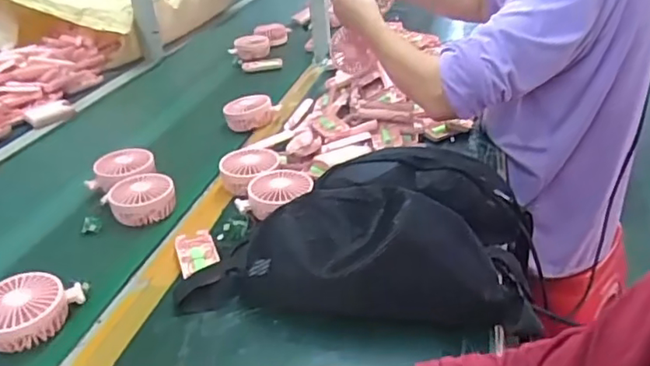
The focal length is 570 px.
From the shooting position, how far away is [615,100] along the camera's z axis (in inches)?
32.31

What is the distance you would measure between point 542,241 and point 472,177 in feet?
1.026

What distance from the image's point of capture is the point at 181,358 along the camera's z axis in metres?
0.579

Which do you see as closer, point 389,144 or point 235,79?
point 389,144

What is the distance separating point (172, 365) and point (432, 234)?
295mm

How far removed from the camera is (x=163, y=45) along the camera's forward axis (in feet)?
4.747

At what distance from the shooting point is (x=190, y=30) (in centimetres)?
156.2

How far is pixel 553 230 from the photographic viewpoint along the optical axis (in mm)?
931

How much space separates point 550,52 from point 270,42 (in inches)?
32.09

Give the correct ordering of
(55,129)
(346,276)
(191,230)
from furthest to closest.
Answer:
(55,129) > (191,230) > (346,276)

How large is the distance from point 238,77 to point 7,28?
0.598m

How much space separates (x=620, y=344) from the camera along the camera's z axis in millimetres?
292

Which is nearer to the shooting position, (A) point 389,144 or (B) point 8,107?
(A) point 389,144

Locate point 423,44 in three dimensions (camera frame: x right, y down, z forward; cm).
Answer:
(22.0, -30.9, 125.8)

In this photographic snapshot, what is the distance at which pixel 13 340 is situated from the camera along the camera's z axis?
58.6 centimetres

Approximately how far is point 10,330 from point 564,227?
2.618 feet

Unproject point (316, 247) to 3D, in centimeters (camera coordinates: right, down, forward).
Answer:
(-0.9, 6.6, 58.6)

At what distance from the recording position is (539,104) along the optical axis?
833 millimetres

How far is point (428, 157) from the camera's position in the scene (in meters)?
0.709

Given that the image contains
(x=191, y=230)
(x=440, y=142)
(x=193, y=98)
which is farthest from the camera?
(x=193, y=98)

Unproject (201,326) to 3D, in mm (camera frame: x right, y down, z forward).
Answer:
(-131, 152, 607)

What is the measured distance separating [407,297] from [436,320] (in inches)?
1.62

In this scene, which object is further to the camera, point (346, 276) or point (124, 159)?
point (124, 159)
